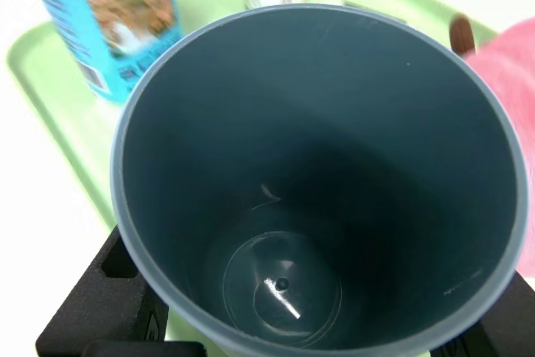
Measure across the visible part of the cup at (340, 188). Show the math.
Actual span ~ 8.0 cm
Edge pixels: (111, 188), (525, 188)
Span in the image = 525 - 111 = 414 px
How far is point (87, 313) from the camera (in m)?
0.077
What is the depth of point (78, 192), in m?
0.208
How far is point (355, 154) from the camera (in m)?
0.126
